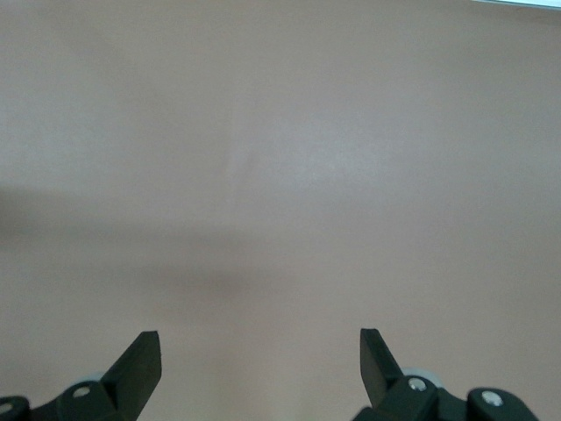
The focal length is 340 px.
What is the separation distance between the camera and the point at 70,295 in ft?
2.209

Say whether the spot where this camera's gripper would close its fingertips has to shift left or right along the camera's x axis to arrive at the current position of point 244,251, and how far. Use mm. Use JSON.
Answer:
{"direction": "left", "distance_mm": 65}

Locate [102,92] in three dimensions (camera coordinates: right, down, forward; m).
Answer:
(-0.345, -0.228, 0.643)

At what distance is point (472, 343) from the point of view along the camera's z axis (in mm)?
693

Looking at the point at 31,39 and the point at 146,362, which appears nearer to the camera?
the point at 146,362

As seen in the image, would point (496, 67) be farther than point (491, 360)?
No

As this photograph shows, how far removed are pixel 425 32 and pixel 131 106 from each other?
22.77 inches

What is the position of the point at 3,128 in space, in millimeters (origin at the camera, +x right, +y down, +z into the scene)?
(-537, -160, 646)

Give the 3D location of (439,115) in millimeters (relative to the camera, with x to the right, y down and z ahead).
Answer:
(304, -187, 654)

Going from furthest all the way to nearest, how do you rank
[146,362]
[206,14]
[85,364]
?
[85,364] > [206,14] > [146,362]

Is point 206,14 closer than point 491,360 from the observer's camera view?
Yes

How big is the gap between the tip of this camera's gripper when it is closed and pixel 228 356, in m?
0.583

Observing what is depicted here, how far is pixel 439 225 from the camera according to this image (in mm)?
672

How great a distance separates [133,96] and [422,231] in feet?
2.032

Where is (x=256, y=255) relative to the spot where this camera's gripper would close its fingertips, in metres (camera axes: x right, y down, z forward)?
(-0.041, 0.027, 0.508)

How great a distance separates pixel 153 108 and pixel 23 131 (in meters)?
0.257

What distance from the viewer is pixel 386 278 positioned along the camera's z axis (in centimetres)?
67.9

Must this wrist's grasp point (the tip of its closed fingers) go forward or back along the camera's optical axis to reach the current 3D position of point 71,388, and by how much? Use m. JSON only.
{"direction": "back", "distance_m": 0.057}

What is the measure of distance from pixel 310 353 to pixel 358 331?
108 millimetres

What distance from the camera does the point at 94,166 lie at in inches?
25.74

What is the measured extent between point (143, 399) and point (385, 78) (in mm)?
662

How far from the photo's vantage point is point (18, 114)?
2.113 ft

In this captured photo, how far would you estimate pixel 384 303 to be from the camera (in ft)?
2.242

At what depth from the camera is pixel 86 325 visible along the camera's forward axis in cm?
67.9

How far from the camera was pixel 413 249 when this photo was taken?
26.58 inches

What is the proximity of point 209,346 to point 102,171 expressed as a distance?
406 millimetres

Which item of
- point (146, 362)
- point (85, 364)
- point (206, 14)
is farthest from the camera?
point (85, 364)
